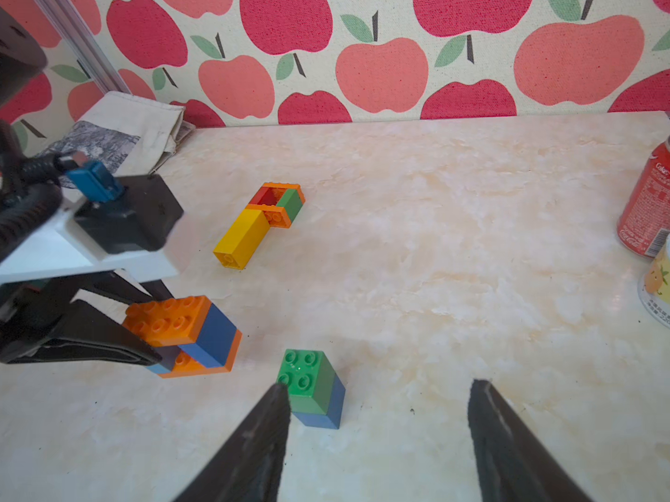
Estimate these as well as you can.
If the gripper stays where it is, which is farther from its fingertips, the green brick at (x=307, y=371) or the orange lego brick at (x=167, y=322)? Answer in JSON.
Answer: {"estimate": "orange lego brick"}
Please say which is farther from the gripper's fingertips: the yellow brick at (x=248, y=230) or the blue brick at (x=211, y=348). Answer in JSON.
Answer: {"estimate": "yellow brick"}
